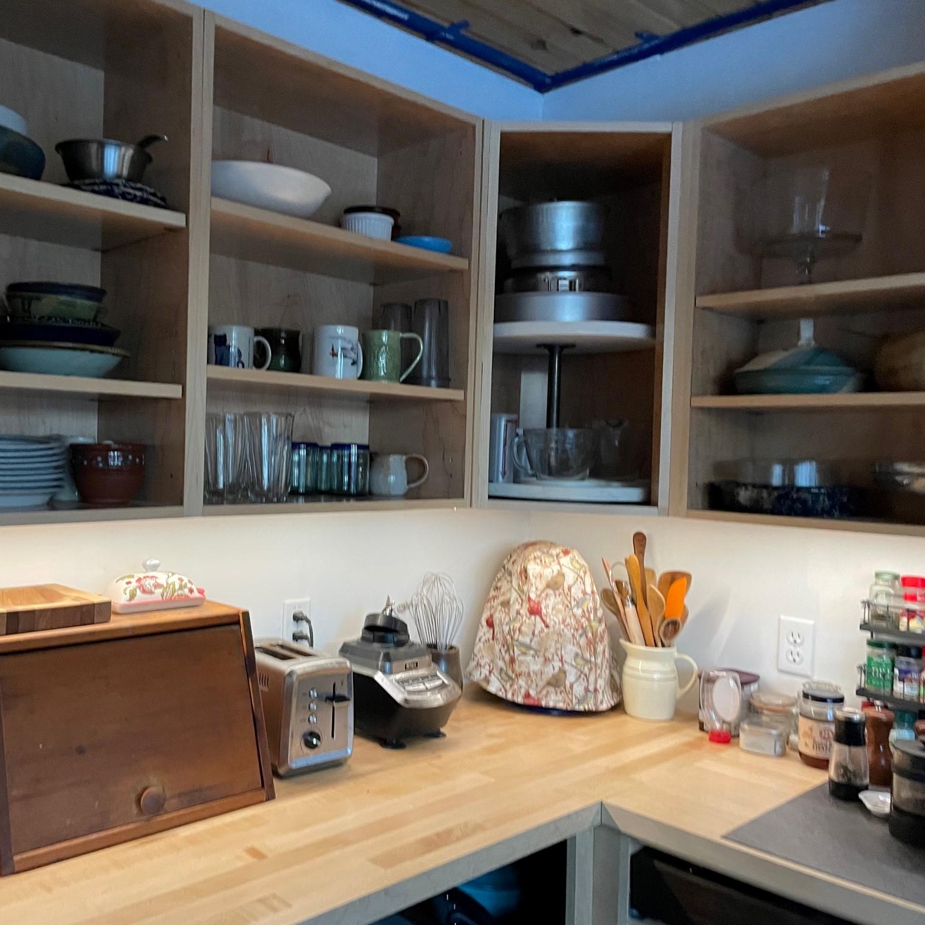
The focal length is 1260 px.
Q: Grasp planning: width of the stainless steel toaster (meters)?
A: 0.15 m.
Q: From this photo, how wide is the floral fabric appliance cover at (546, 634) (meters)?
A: 0.34 m.
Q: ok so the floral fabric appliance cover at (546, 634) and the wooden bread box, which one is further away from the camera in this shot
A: The floral fabric appliance cover.
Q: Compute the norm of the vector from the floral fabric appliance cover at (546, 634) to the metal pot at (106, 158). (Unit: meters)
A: 1.27 m.
